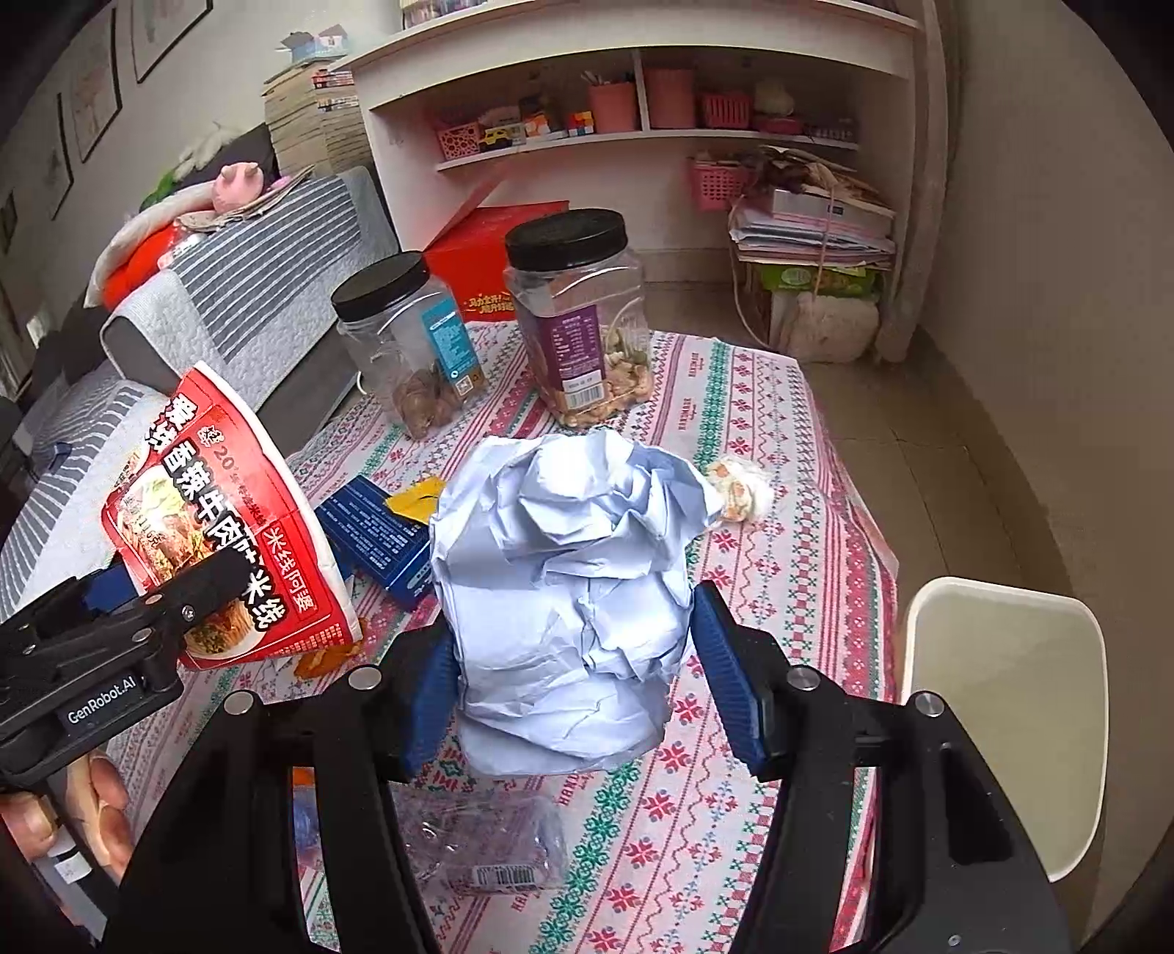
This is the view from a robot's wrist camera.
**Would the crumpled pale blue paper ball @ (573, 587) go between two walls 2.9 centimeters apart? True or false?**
False.

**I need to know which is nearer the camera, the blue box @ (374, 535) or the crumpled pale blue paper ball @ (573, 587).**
crumpled pale blue paper ball

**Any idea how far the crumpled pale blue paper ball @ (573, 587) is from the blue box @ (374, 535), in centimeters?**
23.8

